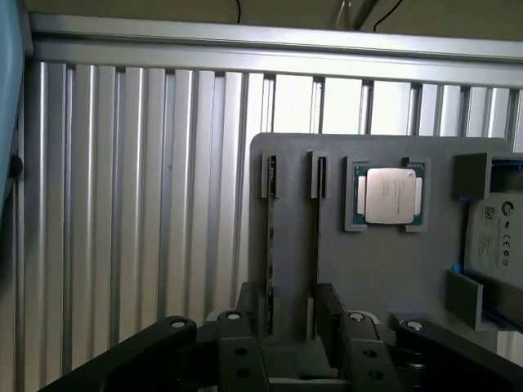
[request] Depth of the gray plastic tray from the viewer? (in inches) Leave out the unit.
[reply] 10.2
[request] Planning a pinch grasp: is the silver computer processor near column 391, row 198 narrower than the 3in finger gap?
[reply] yes
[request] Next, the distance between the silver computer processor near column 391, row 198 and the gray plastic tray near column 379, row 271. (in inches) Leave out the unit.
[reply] 2.4
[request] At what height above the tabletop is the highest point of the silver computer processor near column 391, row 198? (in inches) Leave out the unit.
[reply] 0.9
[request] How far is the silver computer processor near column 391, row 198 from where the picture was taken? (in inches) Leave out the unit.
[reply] 9.5
